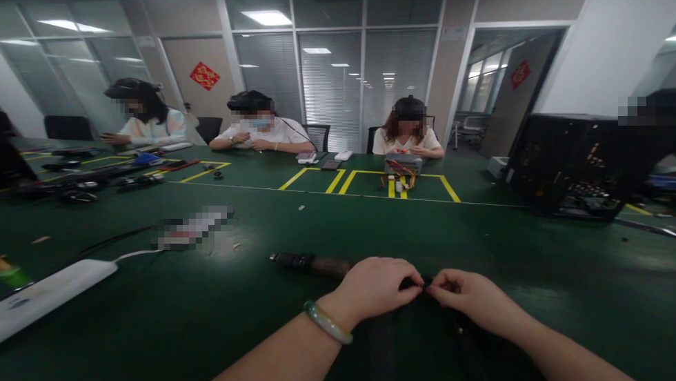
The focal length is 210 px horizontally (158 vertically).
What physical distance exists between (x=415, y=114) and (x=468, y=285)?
1.085 metres

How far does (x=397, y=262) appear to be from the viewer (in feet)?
1.174

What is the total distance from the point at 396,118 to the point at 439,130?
1.733 meters

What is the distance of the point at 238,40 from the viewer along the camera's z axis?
2.575 meters

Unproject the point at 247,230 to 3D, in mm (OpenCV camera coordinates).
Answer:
(-222, 127, 579)

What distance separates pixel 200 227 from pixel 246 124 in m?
0.865

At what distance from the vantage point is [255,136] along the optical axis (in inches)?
49.87

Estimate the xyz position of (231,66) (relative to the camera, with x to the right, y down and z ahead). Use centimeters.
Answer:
(-154.9, -239.1, 291.9)

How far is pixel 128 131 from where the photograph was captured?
5.758 feet

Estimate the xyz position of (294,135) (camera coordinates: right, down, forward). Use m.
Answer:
(-0.263, -0.442, 1.264)

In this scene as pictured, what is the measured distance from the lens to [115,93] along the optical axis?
132.3 centimetres

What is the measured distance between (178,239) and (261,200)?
0.241 meters

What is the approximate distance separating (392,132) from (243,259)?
3.659 ft

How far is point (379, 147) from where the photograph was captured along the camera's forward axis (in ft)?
4.462

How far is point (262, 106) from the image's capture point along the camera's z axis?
118.2 centimetres

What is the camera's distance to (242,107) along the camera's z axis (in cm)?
112.6

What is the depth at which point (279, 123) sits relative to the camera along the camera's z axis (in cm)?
128.1
